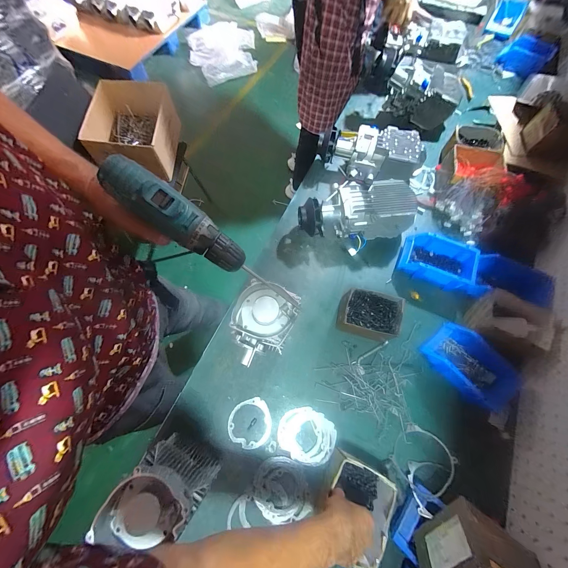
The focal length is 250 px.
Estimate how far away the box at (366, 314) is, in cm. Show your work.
Edge pixels: (338, 307), (401, 321)
Actual size ≈ 16.7 cm
Size in pixels = √((401 − 338)² + (321 − 307)²) = 65 px
Distance = focal length × actual size ÷ size in pixels = 250 × 16.7 ÷ 65 = 64.2 cm
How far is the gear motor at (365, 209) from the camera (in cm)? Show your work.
Edge pixels: (297, 214), (418, 208)
Actual size ≈ 35.9 cm
Size in pixels = √((418 − 297)² + (214 − 208)²) = 121 px
Distance = focal length × actual size ÷ size in pixels = 250 × 35.9 ÷ 121 = 74.2 cm
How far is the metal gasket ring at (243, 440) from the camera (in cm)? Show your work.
Edge pixels: (249, 398), (249, 450)
Actual size ≈ 12.2 cm
Size in pixels = 450 − 398 = 52 px
Distance = focal length × actual size ÷ size in pixels = 250 × 12.2 ÷ 52 = 58.7 cm
